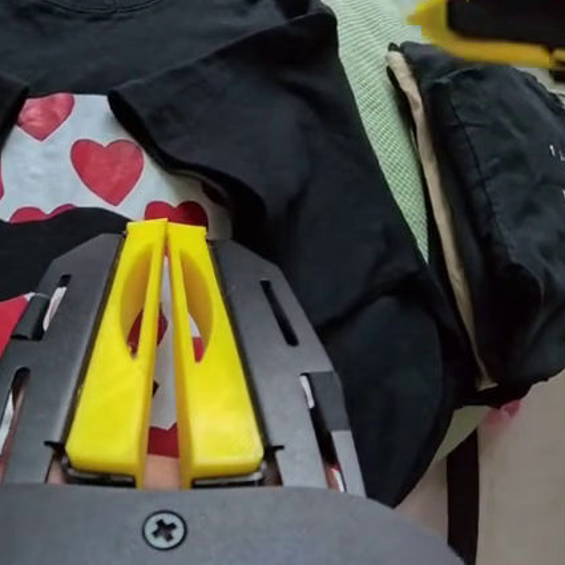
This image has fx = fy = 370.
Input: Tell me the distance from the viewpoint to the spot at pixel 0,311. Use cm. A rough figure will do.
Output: 12 centimeters
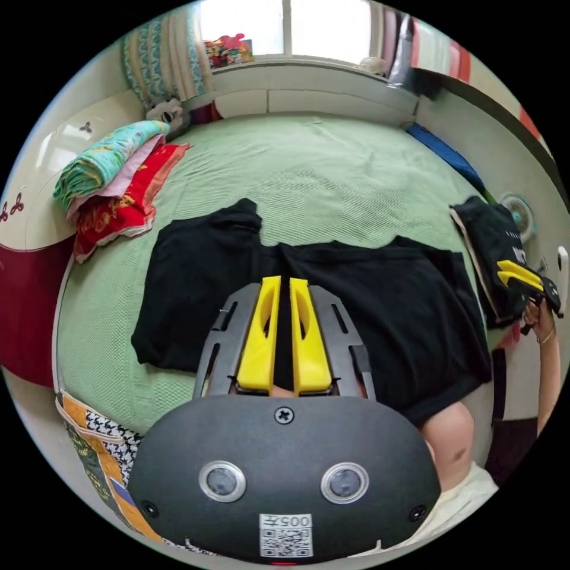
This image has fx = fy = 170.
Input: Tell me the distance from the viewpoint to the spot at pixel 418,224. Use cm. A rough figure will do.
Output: 33 centimeters
